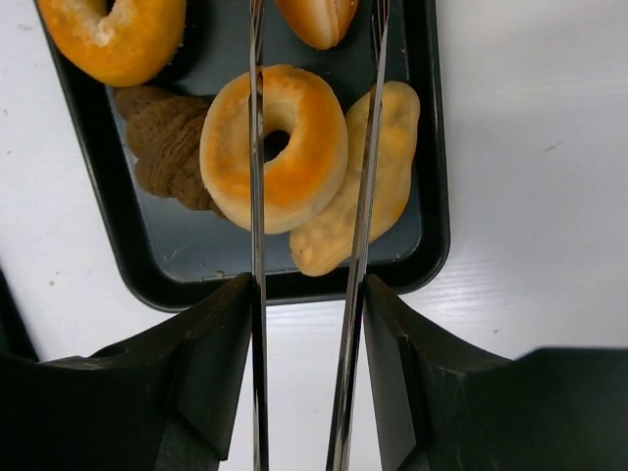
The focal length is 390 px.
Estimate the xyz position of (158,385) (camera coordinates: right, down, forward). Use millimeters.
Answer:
(-28, 26, 65)

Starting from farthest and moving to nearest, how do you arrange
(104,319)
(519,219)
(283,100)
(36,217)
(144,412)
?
1. (104,319)
2. (36,217)
3. (519,219)
4. (283,100)
5. (144,412)

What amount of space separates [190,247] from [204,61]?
0.444 feet

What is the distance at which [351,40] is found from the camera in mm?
243

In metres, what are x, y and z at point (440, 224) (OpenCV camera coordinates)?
(0.077, -0.006, 0.252)

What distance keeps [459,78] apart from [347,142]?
0.296 feet

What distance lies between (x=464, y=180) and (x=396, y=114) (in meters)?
0.075

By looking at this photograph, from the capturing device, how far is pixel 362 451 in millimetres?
339

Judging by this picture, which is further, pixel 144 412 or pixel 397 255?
pixel 397 255

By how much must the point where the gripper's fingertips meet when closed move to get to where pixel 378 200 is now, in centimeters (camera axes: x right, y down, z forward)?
(3.8, -3.8, 7.6)

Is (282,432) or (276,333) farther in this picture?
(282,432)

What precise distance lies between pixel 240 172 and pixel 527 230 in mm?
198

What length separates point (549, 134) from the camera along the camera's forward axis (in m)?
0.247

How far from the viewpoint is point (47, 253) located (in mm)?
316

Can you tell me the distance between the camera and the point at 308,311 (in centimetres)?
30.4

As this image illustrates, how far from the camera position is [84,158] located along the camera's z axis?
26.4 cm

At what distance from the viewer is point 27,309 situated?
33.5 cm

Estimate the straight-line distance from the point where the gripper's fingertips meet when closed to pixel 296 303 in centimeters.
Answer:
13.4

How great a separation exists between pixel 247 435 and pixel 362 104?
303 mm

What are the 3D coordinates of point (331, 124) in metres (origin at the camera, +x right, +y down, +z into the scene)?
(0.005, -0.059, 0.209)

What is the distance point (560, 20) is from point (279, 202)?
0.201 m

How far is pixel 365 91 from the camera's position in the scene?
9.87 inches

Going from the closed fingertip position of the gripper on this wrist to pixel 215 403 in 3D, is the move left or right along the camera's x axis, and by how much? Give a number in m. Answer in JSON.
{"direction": "left", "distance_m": 0.022}

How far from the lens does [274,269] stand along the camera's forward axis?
0.296 metres

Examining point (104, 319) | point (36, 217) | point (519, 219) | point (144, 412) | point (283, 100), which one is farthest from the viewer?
point (104, 319)

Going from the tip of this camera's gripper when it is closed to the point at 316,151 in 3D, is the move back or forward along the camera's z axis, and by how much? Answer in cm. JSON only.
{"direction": "forward", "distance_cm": 5.6}

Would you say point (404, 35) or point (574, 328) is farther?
point (574, 328)
